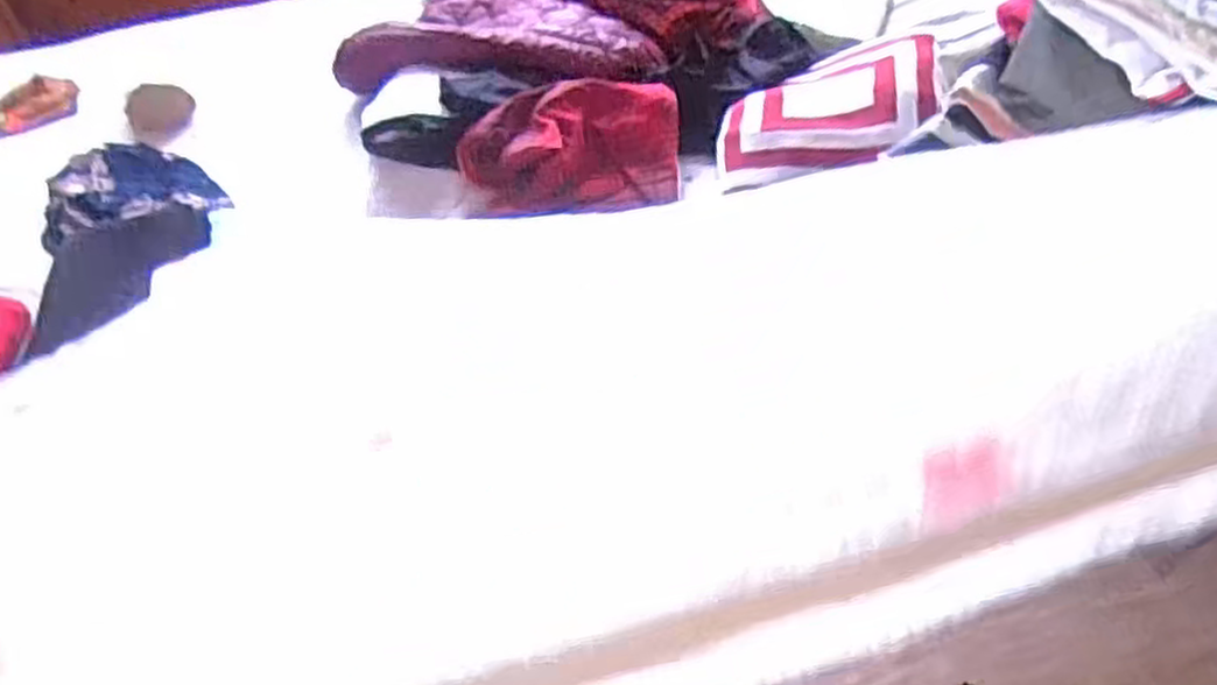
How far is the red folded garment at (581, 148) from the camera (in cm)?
97.8
